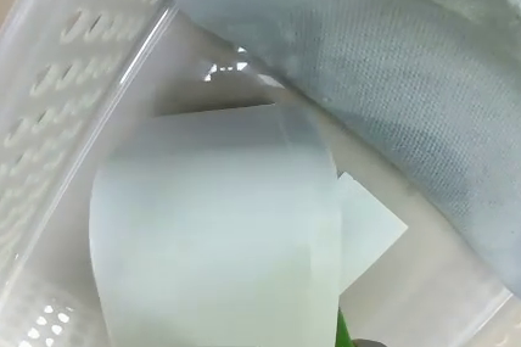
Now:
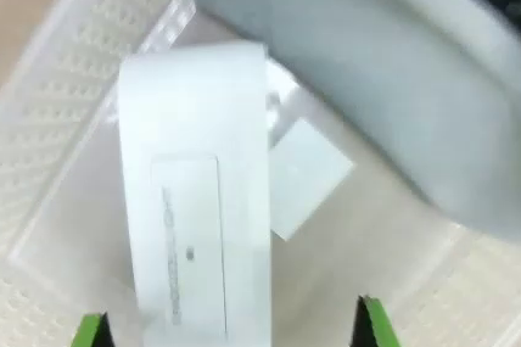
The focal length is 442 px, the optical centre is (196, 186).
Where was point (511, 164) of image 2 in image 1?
out of view
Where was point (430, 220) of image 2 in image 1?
[484, 281]
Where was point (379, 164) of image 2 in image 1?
[438, 226]
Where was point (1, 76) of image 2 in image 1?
out of view
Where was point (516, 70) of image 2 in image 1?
out of view
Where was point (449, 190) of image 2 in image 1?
out of view
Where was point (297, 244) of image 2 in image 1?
hidden
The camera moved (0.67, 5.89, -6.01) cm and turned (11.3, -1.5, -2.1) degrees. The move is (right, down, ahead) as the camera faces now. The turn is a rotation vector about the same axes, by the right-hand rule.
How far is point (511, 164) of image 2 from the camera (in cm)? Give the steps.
Match in image 1: out of view, so can't triangulate
Depth ≈ 13.8 cm
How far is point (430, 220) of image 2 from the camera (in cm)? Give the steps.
Match in image 1: (484, 281)
Lens distortion: too large to triangulate
Depth ≈ 20.7 cm
